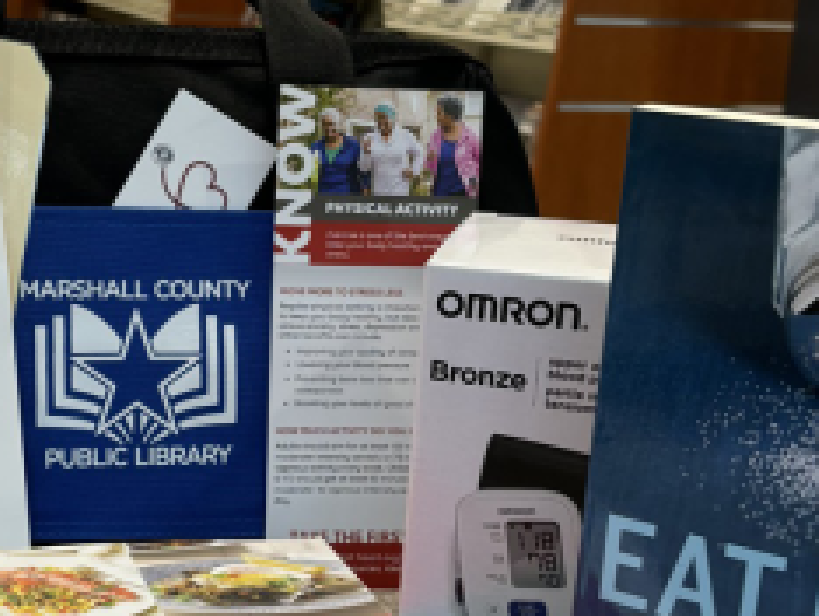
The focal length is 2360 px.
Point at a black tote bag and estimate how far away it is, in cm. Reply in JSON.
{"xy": [218, 68], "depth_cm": 95.8}
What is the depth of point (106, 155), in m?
0.939
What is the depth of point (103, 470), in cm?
95.7
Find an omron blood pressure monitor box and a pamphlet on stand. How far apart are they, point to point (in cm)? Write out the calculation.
Omron blood pressure monitor box: pixel (505, 453), depth ≈ 85.0 cm
Pamphlet on stand: pixel (358, 302), depth ≈ 95.5 cm
Offset across the image ≈ 7.7 cm
Depth offset = 95.5 - 85.0 = 10.5 cm
Straight-line distance = √(offset across the image² + depth offset²) = √(7.7² + 10.5²) = 13.0 cm
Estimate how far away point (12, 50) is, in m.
0.928
